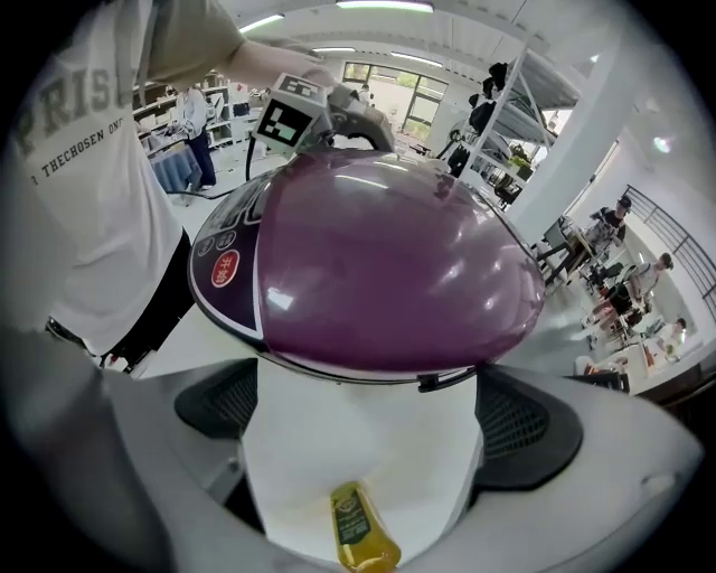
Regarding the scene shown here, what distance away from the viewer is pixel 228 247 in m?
0.088

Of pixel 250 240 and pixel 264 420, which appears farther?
pixel 264 420

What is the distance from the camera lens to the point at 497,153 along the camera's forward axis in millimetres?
1083

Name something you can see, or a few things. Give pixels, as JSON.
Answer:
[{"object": "yellow sticker", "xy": [364, 531]}, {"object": "lid", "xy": [380, 269]}]

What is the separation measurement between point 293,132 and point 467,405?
51.4 centimetres

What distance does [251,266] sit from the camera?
80 millimetres

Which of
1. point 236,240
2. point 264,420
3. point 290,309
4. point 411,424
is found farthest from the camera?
point 411,424

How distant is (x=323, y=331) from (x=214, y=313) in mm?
62

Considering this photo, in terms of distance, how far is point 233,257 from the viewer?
84 mm

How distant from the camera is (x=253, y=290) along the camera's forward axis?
0.074 m

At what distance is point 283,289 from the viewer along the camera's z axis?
0.240 ft

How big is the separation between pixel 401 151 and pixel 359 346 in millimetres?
2216

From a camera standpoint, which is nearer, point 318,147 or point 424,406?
point 318,147

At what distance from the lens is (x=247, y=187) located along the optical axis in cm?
13.7

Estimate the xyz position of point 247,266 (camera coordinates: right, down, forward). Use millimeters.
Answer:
(-62, -8, 80)

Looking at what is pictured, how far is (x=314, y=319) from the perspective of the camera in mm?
69

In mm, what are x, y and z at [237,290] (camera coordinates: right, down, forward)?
(-64, 4, 75)
